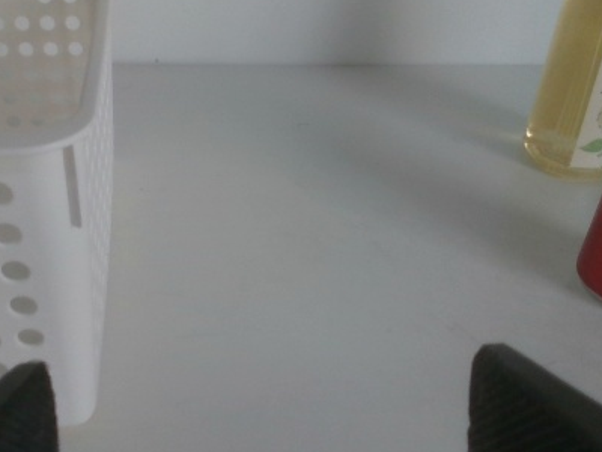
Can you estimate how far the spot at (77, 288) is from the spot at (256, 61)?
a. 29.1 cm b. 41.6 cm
b
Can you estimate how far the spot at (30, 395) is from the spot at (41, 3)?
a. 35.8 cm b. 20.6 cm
a
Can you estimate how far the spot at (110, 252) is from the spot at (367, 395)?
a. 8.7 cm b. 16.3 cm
b
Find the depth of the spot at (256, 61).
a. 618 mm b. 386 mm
a
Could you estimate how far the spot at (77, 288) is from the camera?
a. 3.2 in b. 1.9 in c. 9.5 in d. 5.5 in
c
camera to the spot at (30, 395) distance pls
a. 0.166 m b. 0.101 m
b
